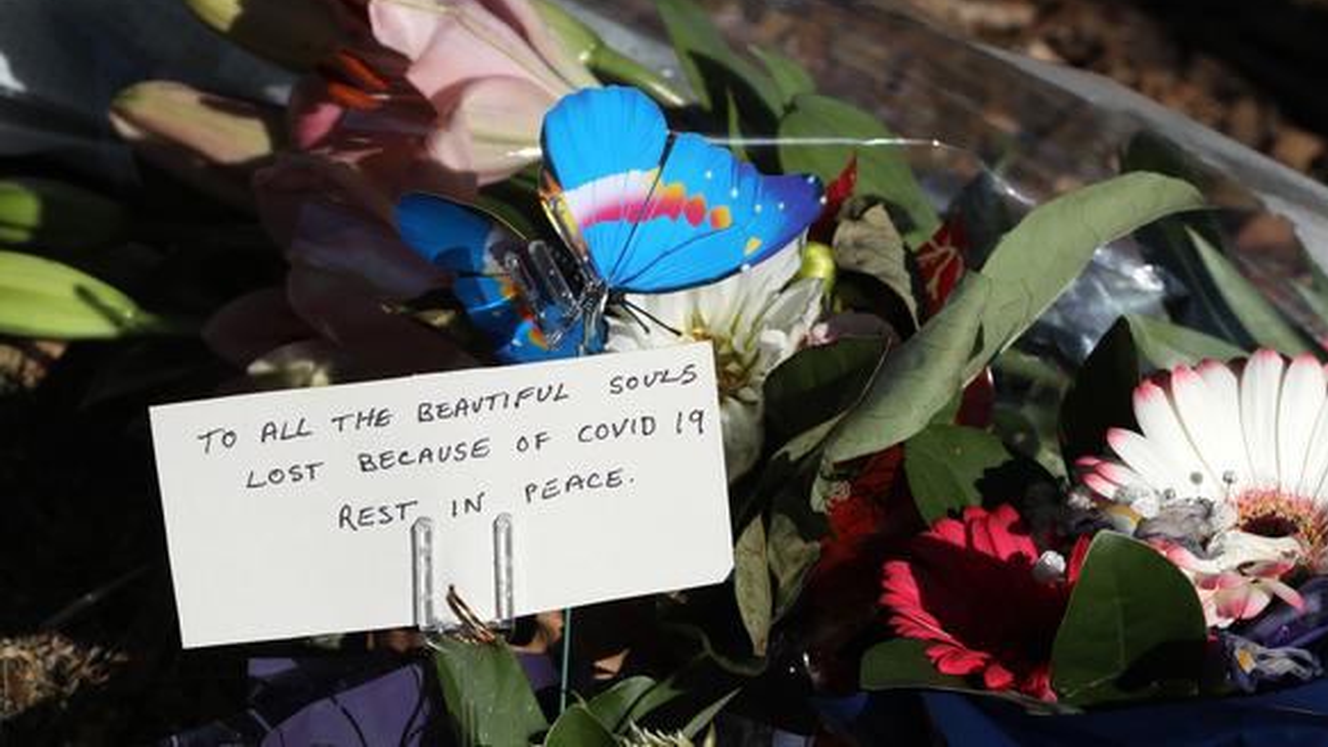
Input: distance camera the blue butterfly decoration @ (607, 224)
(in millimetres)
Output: about 518 millimetres
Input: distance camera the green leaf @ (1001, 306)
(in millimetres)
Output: about 557 millimetres
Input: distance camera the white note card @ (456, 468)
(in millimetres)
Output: about 509 millimetres
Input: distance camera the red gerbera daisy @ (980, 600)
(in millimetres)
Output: about 510 millimetres
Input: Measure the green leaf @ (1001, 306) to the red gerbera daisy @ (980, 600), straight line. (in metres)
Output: about 0.072 metres
